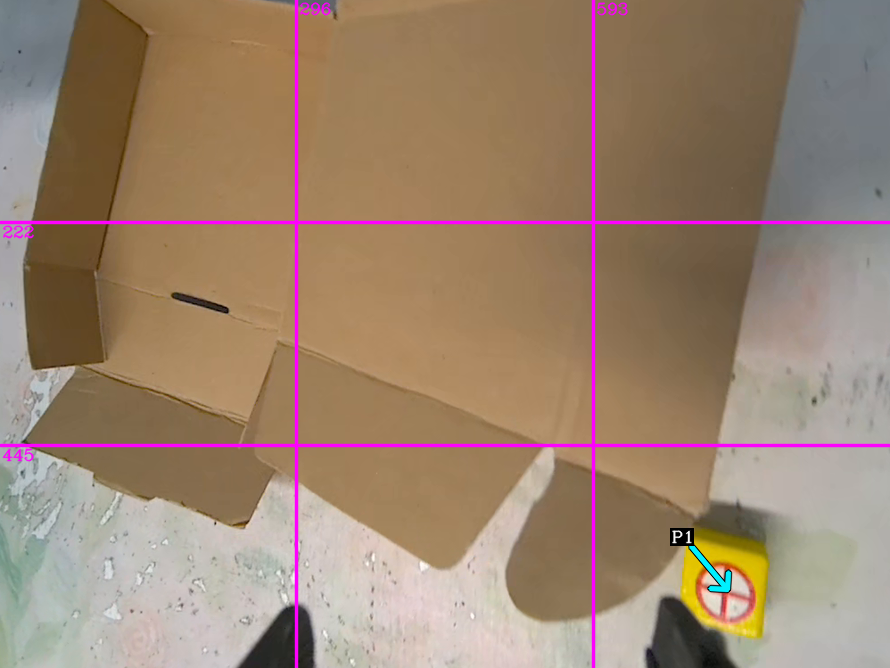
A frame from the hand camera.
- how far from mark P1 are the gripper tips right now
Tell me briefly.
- Distance from the fingertips to mark P1: 17.3 cm.
